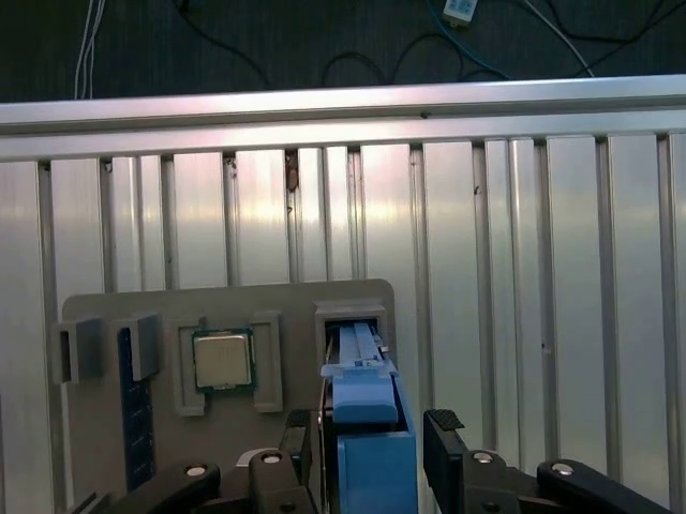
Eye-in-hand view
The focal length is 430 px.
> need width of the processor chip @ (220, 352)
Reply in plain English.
A gripper closing on the processor chip @ (220, 352) needs an opening of about 3.3 centimetres.
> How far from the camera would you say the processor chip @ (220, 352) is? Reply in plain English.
The processor chip @ (220, 352) has a depth from the camera of 25.0 centimetres.
